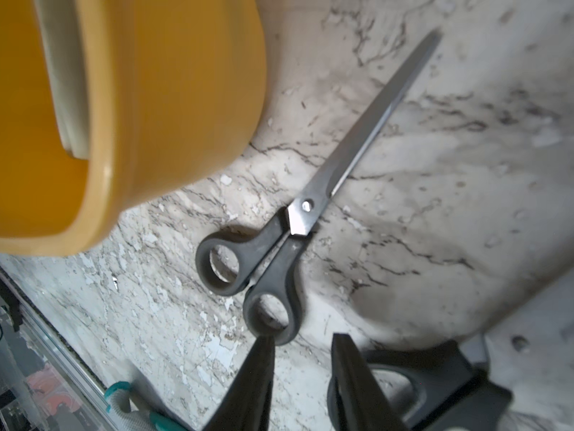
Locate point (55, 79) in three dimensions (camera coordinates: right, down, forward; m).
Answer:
(-0.079, -0.043, 0.086)

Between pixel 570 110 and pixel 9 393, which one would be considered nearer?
pixel 570 110

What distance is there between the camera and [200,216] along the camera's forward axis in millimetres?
134

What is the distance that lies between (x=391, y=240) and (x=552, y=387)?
69 millimetres

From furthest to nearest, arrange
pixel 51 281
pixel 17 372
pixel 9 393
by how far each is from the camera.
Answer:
pixel 9 393
pixel 17 372
pixel 51 281

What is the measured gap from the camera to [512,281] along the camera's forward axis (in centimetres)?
7.5

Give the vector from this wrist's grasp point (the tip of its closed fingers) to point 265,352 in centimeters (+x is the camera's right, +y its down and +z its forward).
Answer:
(-1.2, -0.7, -1.3)

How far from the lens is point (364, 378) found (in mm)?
69

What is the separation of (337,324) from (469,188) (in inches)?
2.95

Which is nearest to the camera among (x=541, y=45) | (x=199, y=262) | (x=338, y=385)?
(x=541, y=45)

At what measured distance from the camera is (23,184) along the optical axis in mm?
131

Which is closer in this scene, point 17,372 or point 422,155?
point 422,155

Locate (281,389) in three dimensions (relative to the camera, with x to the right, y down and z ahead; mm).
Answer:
(-3, 97, 145)

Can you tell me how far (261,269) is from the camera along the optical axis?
12.4 cm

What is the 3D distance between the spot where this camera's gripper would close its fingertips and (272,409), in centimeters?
9.0

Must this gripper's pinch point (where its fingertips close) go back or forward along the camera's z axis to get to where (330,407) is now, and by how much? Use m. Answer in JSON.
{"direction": "forward", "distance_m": 0.020}

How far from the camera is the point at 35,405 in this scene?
0.52m

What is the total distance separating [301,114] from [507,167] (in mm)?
67

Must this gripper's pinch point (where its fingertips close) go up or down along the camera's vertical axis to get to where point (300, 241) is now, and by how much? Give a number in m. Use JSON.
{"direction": "up", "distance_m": 0.040}

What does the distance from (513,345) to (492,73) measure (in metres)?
0.08

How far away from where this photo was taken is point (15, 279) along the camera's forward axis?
1.118 ft

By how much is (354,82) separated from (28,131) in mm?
178

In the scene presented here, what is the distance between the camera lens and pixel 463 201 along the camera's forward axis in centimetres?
7.5

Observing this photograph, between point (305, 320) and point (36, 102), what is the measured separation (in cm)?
19.0

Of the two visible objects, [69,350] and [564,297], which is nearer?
[564,297]

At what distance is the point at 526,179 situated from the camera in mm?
67

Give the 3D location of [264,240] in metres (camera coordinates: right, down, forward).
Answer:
(-0.010, 0.011, 0.110)
